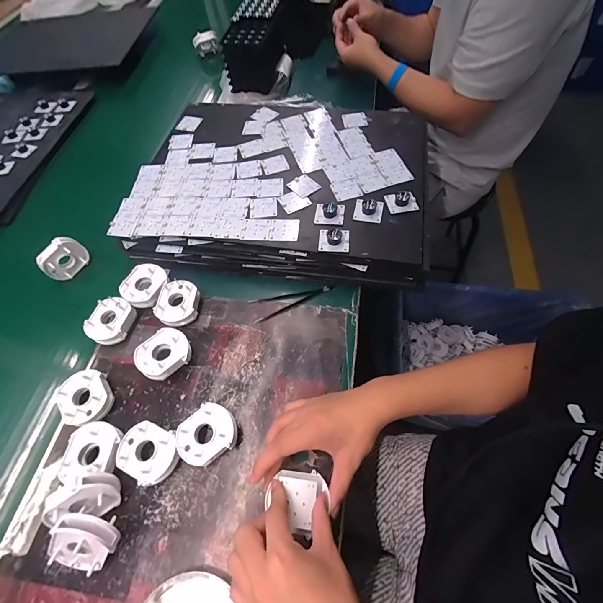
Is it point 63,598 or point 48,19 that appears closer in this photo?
point 63,598

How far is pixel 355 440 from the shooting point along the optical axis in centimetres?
35.9

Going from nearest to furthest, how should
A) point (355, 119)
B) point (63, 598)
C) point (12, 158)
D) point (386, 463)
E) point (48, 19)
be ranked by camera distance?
point (63, 598) < point (386, 463) < point (355, 119) < point (12, 158) < point (48, 19)

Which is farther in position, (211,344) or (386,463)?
(386,463)

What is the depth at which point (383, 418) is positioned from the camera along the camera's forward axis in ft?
1.202

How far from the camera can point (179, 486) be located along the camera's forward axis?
39.4 cm

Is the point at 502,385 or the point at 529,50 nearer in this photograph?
the point at 502,385

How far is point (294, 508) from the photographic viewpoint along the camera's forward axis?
0.339 metres

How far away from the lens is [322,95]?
79.2 centimetres

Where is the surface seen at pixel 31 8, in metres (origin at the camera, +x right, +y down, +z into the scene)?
(-0.955, -1.038, 1.138)

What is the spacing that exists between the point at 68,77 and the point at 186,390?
1030 mm

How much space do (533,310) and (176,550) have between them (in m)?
1.104

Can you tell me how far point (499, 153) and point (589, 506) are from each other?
0.814 m

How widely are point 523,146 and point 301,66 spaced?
60.2cm

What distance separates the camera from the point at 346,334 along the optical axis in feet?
1.553

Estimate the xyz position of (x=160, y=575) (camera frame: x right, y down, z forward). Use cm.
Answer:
(-15.4, 30.0, 35.3)

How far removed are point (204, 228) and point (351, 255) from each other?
233 millimetres

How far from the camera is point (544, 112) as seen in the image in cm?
75.1

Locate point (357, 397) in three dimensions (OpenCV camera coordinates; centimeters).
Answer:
(6.6, 11.4, 38.1)

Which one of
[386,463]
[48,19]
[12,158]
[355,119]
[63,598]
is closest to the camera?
[63,598]

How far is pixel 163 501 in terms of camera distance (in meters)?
0.387

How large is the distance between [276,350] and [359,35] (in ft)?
2.393

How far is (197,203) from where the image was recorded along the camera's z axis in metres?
0.531
